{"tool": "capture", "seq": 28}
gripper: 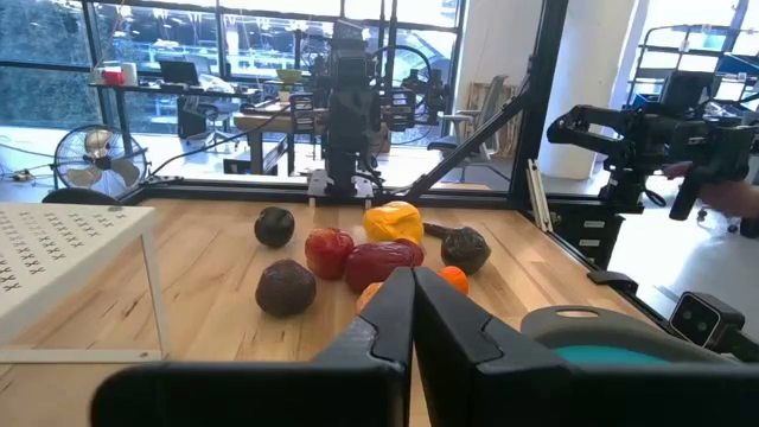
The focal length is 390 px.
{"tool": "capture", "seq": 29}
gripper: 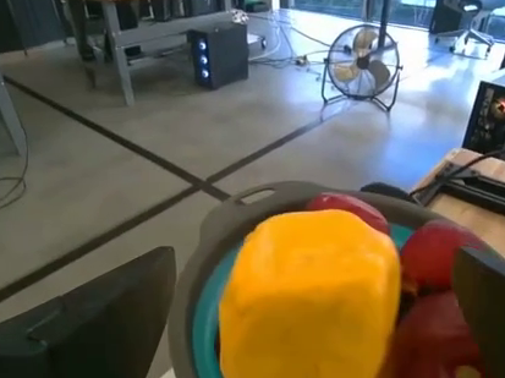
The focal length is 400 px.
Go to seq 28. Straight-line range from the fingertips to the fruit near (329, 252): 36 cm.
